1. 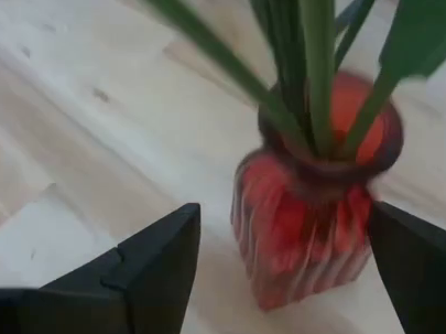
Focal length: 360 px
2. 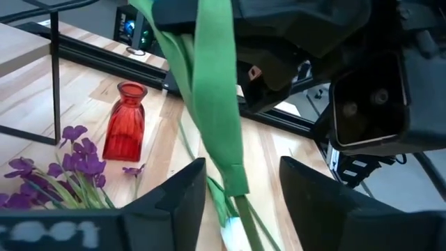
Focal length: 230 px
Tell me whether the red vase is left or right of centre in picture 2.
left
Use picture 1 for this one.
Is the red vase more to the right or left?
right
